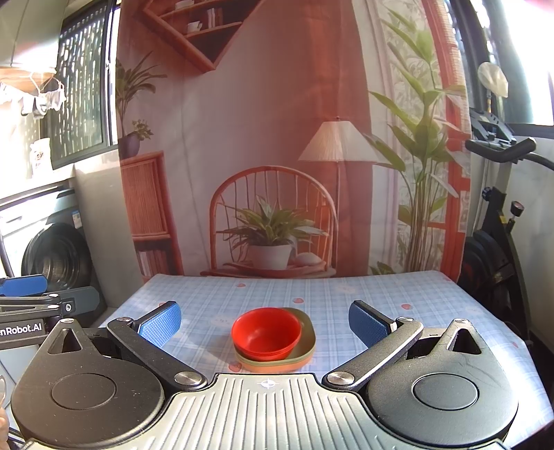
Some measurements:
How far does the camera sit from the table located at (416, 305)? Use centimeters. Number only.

55

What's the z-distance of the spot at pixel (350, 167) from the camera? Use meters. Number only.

0.74

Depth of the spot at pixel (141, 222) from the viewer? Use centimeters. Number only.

88

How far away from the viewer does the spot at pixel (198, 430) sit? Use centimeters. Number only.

4

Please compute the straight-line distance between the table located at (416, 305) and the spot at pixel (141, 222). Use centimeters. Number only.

93

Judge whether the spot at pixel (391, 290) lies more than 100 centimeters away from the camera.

No

